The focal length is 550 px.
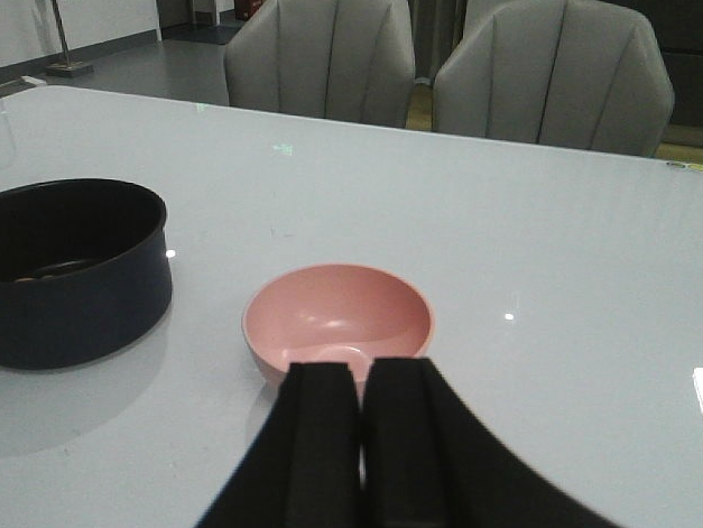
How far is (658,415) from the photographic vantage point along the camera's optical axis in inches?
15.57

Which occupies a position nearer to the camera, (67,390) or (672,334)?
(67,390)

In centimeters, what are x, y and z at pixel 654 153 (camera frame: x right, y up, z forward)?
(57.0, 20.9, 104.7)

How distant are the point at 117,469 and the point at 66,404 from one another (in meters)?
0.08

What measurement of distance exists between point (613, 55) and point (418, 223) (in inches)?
28.80

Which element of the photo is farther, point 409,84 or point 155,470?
point 409,84

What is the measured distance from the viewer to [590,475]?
35.3cm

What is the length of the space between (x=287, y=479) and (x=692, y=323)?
0.51 m

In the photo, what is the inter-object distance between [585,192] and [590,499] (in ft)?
1.51

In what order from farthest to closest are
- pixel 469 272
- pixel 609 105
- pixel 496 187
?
1. pixel 609 105
2. pixel 496 187
3. pixel 469 272

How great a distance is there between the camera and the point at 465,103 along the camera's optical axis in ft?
3.81

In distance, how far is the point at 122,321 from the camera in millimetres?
430

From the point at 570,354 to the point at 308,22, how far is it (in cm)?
109.2

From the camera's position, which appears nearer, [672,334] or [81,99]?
[672,334]

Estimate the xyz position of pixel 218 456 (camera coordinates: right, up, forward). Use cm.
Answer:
(-8.5, -12.3, 35.8)

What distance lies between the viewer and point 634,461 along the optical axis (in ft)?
1.19

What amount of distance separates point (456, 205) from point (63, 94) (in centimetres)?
80.0

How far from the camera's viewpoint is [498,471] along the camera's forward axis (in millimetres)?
77

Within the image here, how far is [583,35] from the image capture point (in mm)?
1116

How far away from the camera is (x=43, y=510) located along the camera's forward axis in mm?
324

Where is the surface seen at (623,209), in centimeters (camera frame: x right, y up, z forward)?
(32.7, 6.6, 66.8)

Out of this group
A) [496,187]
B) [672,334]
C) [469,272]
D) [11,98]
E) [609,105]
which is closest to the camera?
[672,334]

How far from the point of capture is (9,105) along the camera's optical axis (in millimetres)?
967
